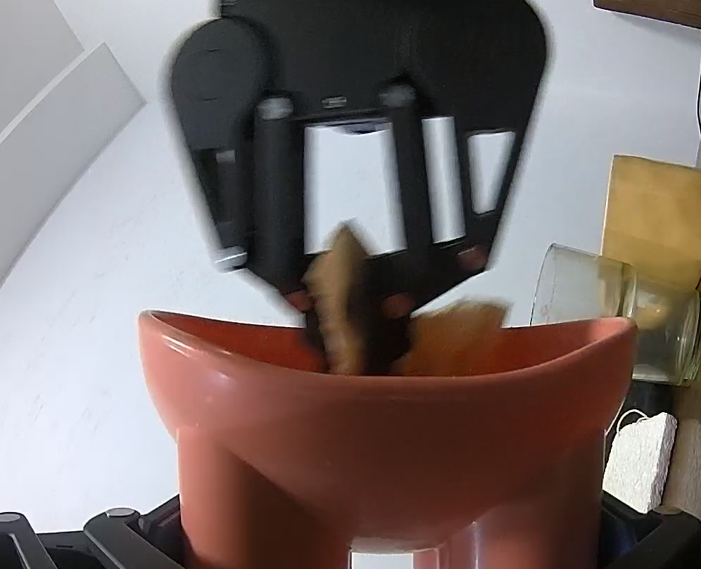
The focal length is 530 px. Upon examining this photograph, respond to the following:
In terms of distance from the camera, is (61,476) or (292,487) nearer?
(292,487)

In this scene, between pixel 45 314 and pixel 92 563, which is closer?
pixel 92 563

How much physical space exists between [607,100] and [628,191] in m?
0.897

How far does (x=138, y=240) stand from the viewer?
125.0 centimetres

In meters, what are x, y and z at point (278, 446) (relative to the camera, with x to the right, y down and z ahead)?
(-0.012, 0.026, 0.084)

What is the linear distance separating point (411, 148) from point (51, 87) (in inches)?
75.70

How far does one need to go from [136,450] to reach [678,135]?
121.1cm

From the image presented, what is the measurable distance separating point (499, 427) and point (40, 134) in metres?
1.890

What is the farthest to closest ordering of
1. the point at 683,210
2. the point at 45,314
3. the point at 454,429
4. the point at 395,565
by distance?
the point at 45,314 → the point at 395,565 → the point at 683,210 → the point at 454,429

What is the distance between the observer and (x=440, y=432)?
79 millimetres

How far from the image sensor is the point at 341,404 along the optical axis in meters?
0.079

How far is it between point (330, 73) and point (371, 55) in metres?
0.011

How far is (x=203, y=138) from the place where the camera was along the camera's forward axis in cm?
13.1

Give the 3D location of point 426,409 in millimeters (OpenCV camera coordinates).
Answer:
(11, 19, 77)

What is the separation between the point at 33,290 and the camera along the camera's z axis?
4.380 feet

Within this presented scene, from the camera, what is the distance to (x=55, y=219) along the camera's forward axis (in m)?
1.525

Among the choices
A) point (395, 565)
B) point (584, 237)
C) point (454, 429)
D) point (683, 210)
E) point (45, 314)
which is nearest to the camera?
point (454, 429)

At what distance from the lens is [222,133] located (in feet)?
0.428

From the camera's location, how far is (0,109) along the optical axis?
152.6 cm

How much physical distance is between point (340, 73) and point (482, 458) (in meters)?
0.093

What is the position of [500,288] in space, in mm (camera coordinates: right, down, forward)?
(237, 3, 823)

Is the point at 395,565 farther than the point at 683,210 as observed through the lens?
Yes

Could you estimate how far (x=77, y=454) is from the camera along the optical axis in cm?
91.8
